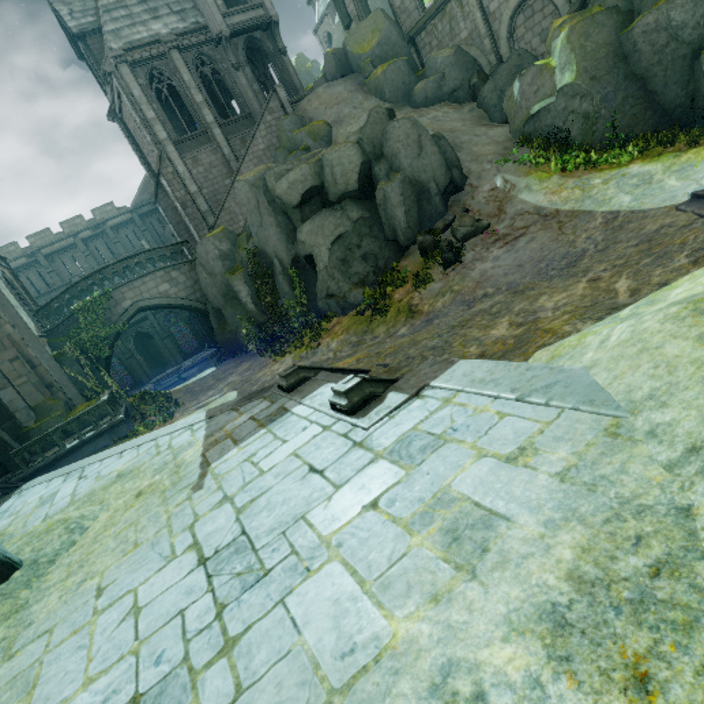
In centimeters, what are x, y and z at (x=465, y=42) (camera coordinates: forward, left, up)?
(2516, -637, 1726)

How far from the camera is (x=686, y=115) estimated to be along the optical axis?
15336 millimetres

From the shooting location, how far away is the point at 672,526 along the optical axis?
256 centimetres

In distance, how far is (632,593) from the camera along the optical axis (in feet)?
7.60

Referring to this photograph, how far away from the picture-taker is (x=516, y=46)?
23156mm

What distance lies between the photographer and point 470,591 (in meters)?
2.80

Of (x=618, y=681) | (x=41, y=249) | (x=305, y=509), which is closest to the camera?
(x=618, y=681)

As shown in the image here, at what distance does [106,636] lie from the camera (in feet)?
14.1

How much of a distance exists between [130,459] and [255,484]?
6259mm

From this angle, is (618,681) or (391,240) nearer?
(618,681)

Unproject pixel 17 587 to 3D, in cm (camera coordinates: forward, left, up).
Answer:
(639, 498, -352)

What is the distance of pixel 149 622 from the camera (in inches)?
165

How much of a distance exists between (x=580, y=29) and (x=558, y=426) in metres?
19.2

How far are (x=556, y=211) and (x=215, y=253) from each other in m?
17.3

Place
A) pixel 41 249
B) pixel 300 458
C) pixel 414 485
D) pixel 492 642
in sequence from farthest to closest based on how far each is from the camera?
1. pixel 41 249
2. pixel 300 458
3. pixel 414 485
4. pixel 492 642

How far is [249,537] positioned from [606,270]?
926 cm

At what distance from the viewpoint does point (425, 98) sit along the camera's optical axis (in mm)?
23893

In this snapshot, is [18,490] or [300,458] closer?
[300,458]

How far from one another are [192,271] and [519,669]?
27278 mm

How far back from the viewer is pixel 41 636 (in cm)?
493

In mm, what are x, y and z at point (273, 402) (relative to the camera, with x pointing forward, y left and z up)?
(9130, 1649, -1081)

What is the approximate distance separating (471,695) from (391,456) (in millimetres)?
2698

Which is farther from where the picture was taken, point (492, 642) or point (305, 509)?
point (305, 509)
